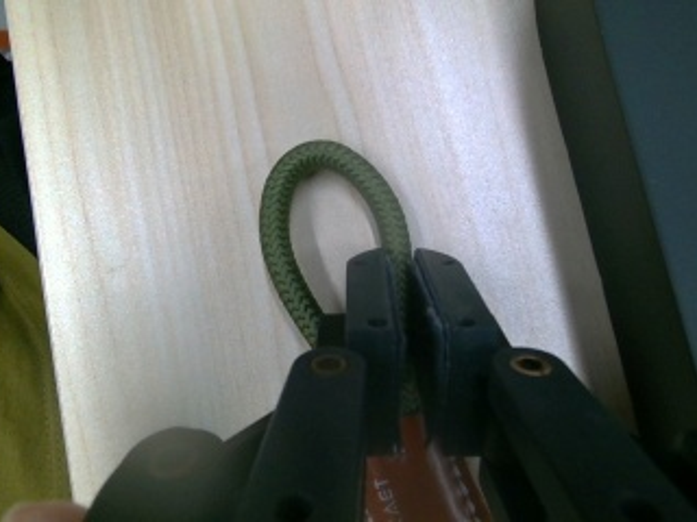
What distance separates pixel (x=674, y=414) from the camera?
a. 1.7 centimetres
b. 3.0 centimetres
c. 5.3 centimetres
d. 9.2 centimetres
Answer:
d. 9.2 centimetres
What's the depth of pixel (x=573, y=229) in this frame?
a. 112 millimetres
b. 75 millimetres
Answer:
a. 112 millimetres
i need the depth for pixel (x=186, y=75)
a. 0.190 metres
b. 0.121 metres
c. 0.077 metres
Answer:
b. 0.121 metres
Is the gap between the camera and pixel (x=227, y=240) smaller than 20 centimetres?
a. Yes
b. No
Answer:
a. Yes
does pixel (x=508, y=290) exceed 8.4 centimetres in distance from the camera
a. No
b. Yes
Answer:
b. Yes
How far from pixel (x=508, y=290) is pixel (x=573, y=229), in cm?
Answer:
2.2 centimetres
